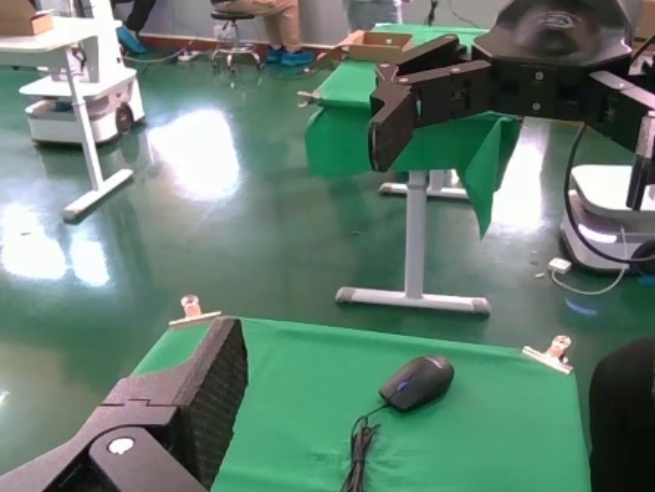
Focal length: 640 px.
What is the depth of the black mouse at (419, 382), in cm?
85.0
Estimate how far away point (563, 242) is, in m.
2.60
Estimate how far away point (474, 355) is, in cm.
89.8
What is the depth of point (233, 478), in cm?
70.3
